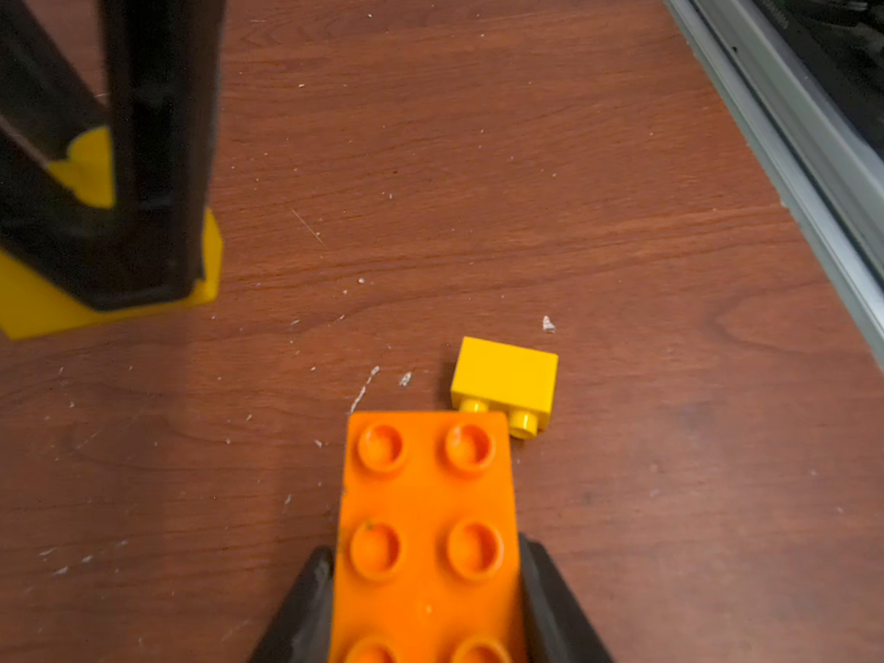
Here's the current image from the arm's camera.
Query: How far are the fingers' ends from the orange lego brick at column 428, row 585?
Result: 1 centimetre
